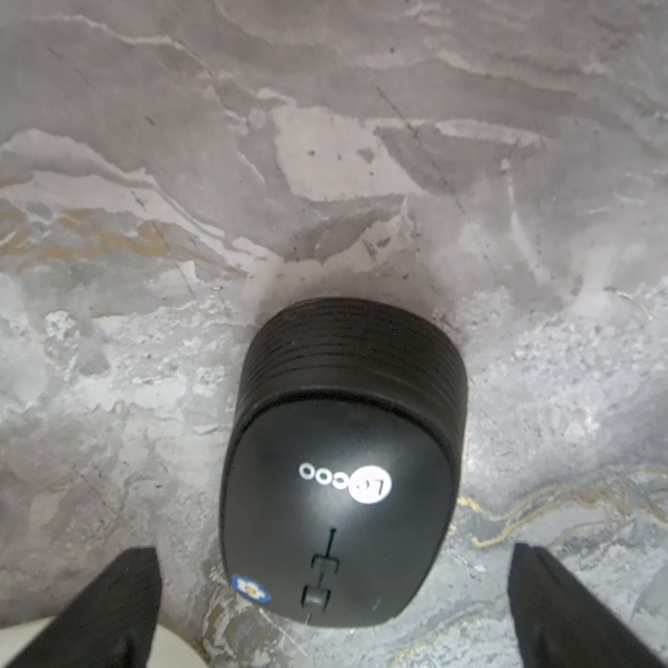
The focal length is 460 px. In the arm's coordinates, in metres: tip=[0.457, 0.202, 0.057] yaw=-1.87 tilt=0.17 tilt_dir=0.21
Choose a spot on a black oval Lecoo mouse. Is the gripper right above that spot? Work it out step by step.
Black oval Lecoo mouse: pixel (340, 474)
Spot straight below the gripper: (346, 523)
Error right in the picture ≈ -0.001 m
Error up in the picture ≈ 0.013 m
Picture right, in the arm's axes = (cos(yaw), sin(yaw)) = (cos(-1.87), sin(-1.87)) = (-0.295, -0.956)
Picture up, in the arm's axes = (-sin(yaw), cos(yaw)) = (0.956, -0.295)
Move = error right · picture right + error up · picture up = -0.001 · (-0.295, -0.956) + 0.013 · (0.956, -0.295) = (0.013, -0.003) m
New position = tip + move = (0.457, 0.202) + (0.013, -0.003) = (0.470, 0.199) m
Length of the move = √(0.013² + (-0.003)²) = 0.013 m
Lined up (within 0.02 m)? 0.013 < 0.02, so yes
